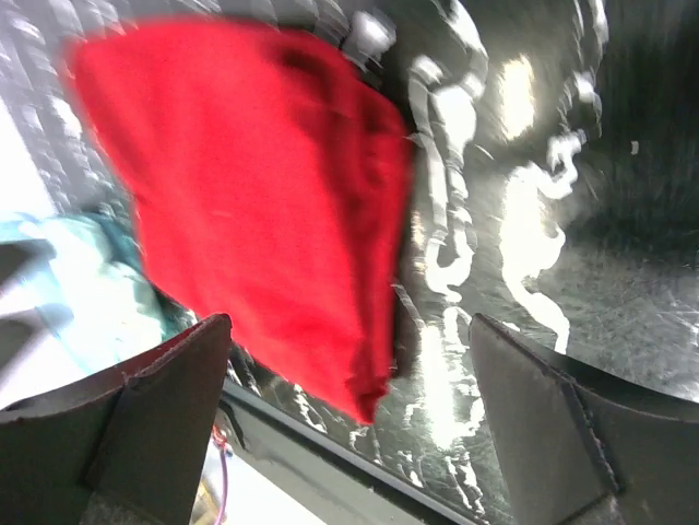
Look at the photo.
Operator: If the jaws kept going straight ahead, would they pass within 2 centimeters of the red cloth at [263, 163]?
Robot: No.
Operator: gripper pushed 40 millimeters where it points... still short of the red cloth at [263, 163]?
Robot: Yes.
